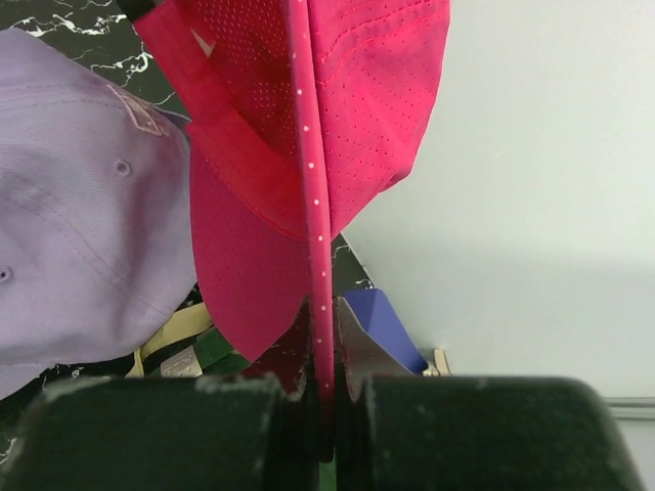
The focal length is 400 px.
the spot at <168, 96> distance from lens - 49.8 cm.
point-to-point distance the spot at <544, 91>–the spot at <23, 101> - 48.0 cm.
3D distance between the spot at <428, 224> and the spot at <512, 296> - 17.4 cm.
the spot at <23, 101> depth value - 16.1 cm.
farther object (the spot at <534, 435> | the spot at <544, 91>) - The spot at <544, 91>.
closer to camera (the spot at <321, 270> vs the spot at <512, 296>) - The spot at <321, 270>.
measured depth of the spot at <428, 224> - 61.4 cm.
